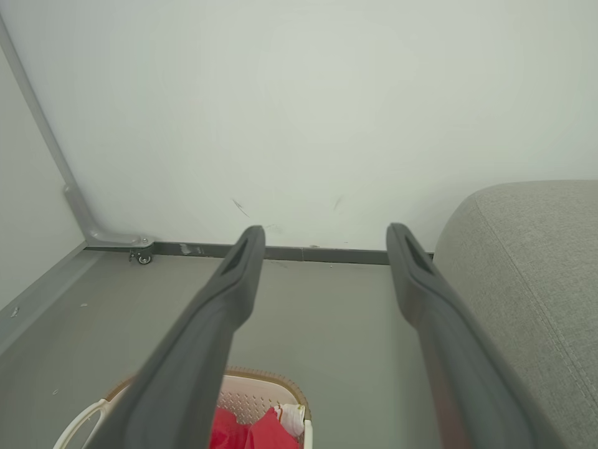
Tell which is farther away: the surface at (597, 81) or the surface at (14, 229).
The surface at (14, 229)

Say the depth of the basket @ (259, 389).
Roughly 45.8 centimeters

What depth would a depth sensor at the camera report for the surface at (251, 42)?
Roughly 63.3 centimeters

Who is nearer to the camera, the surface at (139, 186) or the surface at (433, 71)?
The surface at (433, 71)

